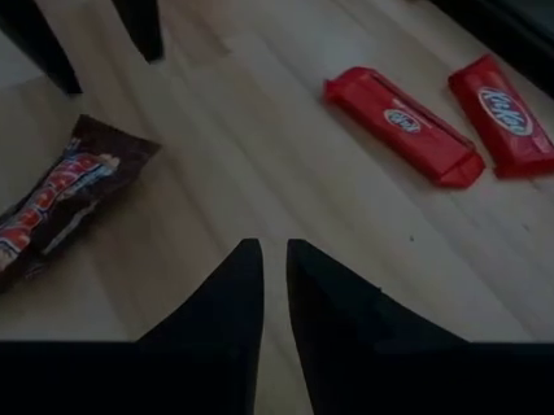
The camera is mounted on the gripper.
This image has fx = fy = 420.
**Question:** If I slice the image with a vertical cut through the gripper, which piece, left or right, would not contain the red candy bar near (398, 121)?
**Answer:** left

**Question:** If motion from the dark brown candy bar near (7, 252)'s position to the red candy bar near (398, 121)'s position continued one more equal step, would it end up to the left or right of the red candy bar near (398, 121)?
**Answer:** right

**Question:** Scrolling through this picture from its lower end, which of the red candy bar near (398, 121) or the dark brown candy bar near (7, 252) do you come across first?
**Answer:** the dark brown candy bar

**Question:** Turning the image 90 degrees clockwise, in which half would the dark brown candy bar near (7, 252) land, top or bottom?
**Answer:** top

